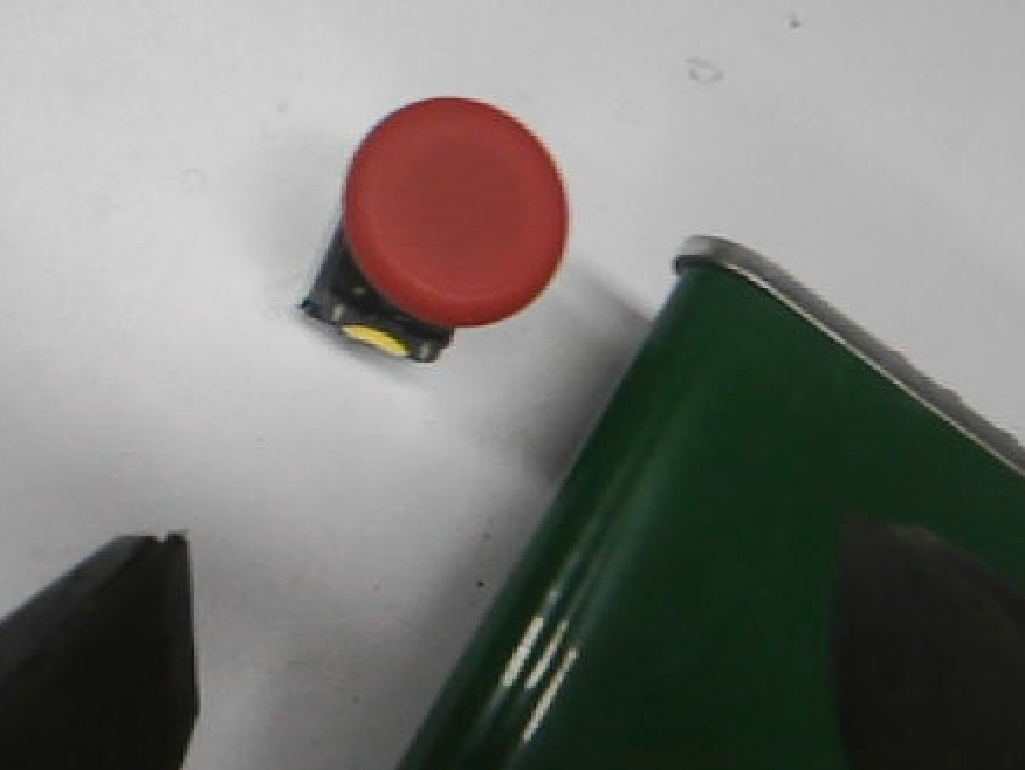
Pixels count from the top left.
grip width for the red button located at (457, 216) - 4 centimetres.
